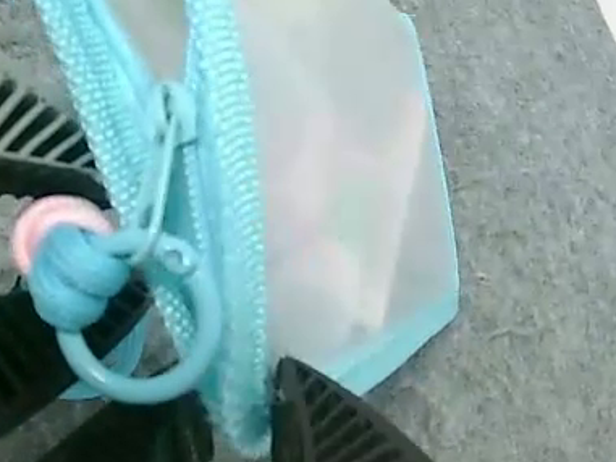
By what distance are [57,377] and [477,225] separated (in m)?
0.229

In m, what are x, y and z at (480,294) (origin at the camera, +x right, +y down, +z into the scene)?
(0.071, 0.026, 0.302)

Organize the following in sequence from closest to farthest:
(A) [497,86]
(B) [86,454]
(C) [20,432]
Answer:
(B) [86,454] → (C) [20,432] → (A) [497,86]

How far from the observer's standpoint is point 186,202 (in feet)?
0.366

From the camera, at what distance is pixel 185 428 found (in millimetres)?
115

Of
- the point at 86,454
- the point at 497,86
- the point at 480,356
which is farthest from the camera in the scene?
the point at 497,86

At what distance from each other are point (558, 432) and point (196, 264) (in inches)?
9.50

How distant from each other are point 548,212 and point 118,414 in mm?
267

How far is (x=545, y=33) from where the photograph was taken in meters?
0.369

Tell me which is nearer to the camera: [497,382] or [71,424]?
[71,424]

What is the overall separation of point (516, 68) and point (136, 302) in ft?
0.909

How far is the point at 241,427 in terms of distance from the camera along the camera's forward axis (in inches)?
4.96

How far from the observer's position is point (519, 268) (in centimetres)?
31.8

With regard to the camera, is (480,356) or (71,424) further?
(480,356)

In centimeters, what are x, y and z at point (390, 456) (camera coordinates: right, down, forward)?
(1.1, 3.1, 10.1)

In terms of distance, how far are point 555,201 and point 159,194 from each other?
0.883 ft

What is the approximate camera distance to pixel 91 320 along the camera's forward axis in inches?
4.16

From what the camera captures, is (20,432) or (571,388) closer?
(20,432)

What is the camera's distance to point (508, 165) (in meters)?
0.331

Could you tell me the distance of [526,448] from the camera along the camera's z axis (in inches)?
11.55

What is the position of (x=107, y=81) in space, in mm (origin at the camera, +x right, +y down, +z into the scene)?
(-31, -23, 112)

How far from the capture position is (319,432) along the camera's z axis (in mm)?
108
